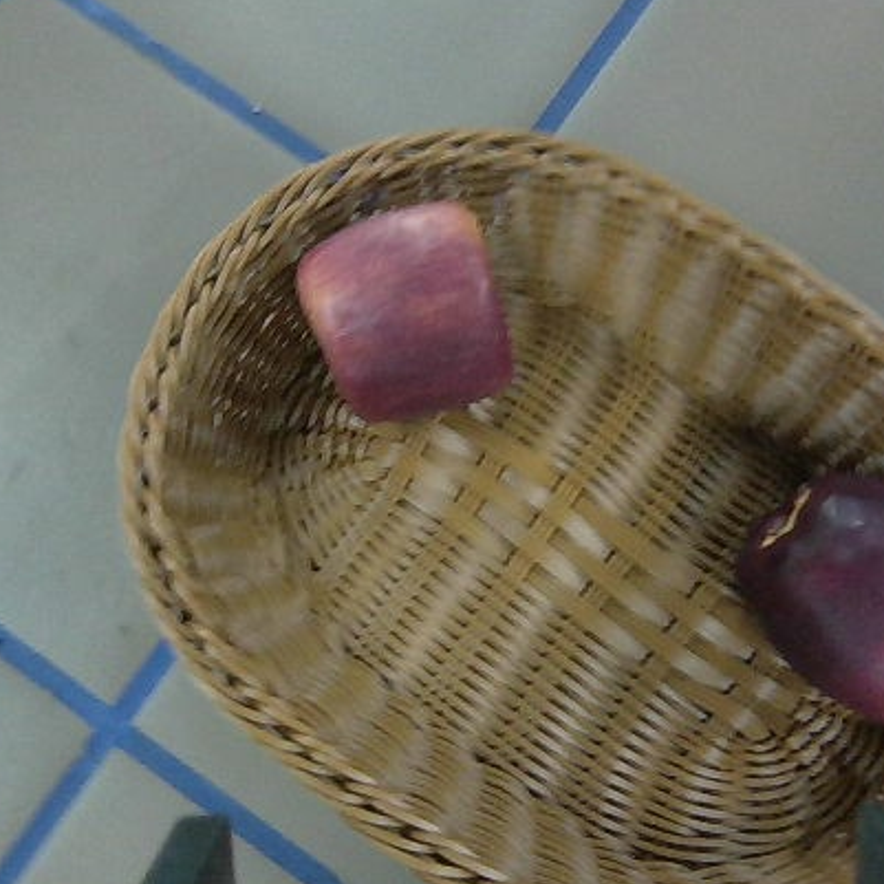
gripper has to go left to reach the maroon apple at pixel (397, 296)? Reply YES or NO.
Answer:
YES.
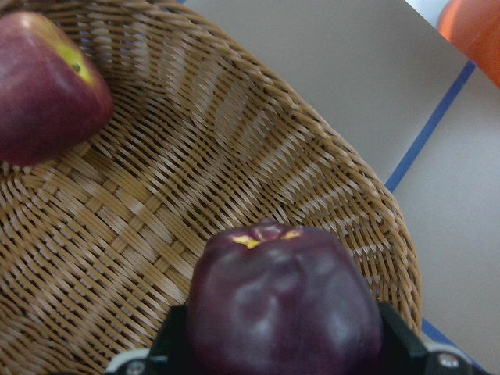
gripper has to go left to reach the red apple? Reply YES or NO.
Answer:
YES.
